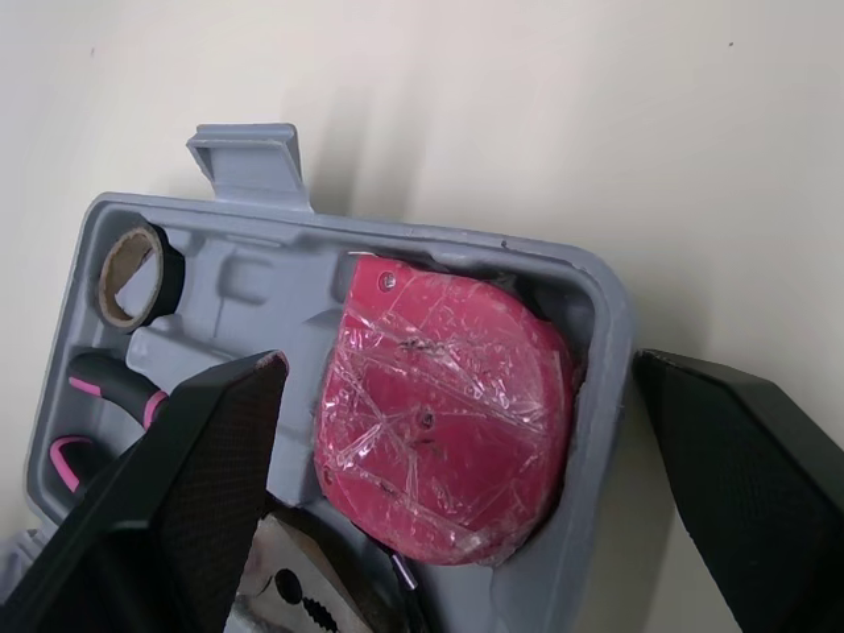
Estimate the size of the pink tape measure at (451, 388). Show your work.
True size ≈ 5.6 cm
Opposite edges: (410, 557), (479, 280)
Apparent size = sqrt((479 - 410)^2 + (557 - 280)^2) = 285 px
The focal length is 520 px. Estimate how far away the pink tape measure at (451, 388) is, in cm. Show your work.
Depth = focal length * true size / apparent size = 520 * 5.6 / 285 = 10.2 cm
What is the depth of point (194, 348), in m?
0.163
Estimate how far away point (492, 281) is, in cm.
10.5
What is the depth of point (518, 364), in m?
0.097
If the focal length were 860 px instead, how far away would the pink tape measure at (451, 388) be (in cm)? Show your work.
Depth = focal length * true size / apparent size = 860 * 5.6 / 285 = 16.9 cm
